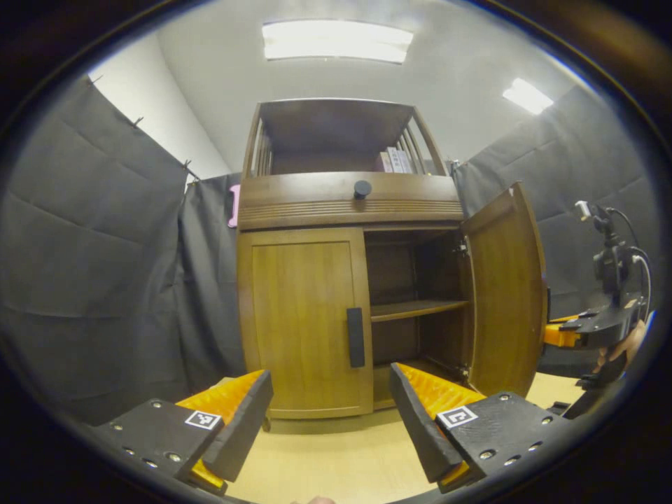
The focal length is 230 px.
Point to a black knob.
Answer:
(362, 188)

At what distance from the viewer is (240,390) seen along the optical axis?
104 millimetres

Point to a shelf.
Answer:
(418, 309)

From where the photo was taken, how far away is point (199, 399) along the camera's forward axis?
8.1 centimetres

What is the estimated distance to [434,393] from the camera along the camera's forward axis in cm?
9.5

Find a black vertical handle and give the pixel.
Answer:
(355, 337)

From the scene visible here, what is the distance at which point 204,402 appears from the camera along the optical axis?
0.261 ft

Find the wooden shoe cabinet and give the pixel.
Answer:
[302,203]
